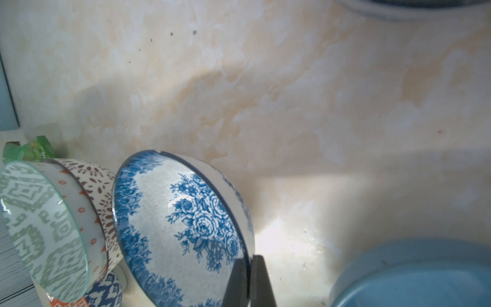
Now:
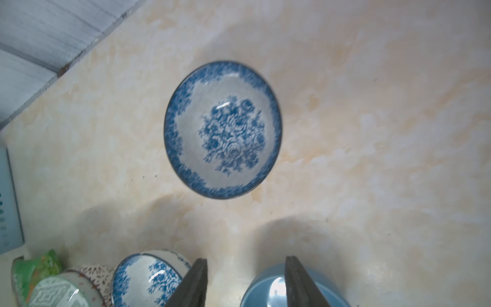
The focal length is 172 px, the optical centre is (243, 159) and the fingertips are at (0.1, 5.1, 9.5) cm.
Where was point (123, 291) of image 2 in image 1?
[131, 209]
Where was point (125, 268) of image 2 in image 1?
[134, 175]
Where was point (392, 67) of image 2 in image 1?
out of view
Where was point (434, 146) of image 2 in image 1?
out of view
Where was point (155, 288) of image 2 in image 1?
[177, 217]
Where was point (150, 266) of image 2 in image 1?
[173, 185]
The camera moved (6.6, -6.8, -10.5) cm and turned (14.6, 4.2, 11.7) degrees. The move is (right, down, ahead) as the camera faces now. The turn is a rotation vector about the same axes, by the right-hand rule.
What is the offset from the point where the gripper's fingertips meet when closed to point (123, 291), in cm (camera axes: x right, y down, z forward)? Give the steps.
Match in image 1: (131, 209)
Lens distortion: small
With the camera's turn undone = (131, 209) rotated by (-14.6, -4.2, -11.7) degrees = (114, 295)
Disparity in x = 114 - 123 = -9 px, too small to triangulate
Estimated depth ~ 20.8 cm
Right of the camera ~ -14.5 cm
Down from the camera ~ 14.8 cm
From the fingertips = (right, down, depth) - fingertips = (-14.5, 14.8, 20.8) - (0.1, 5.1, 9.5) = (-14.6, 9.7, 11.3) cm
Between the fingers? no
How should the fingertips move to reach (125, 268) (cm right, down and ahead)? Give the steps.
Match in image 1: (134, 175)
Lens distortion: small, but non-square pixels can throw off triangulation
Estimated depth ~ 19.8 cm
Right of the camera ~ -13.6 cm
Down from the camera ~ 11.6 cm
From the fingertips = (right, down, depth) - fingertips = (-13.6, 11.6, 19.8) - (0.1, 5.1, 9.5) = (-13.7, 6.5, 10.3) cm
Between the fingers? no
